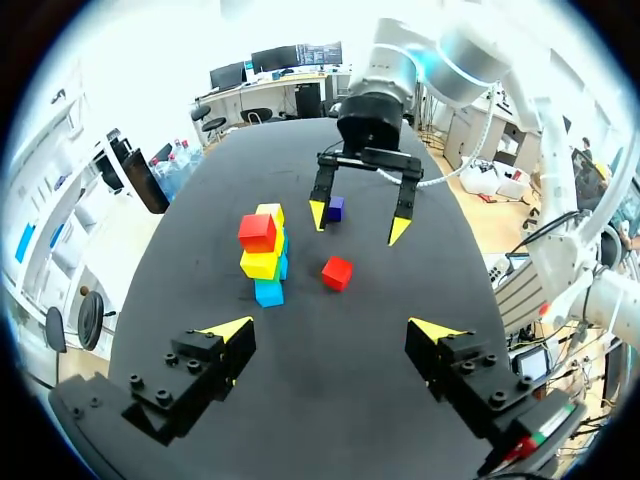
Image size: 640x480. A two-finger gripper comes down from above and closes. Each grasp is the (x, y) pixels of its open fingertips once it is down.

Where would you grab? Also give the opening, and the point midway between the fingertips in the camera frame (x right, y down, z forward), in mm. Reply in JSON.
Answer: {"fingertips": [[321, 269], [355, 285]], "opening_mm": 54, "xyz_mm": [11, 45, 285]}

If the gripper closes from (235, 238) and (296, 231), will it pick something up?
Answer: Yes

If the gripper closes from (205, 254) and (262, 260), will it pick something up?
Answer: No

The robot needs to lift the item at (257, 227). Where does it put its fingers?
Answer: [[237, 233], [297, 233]]

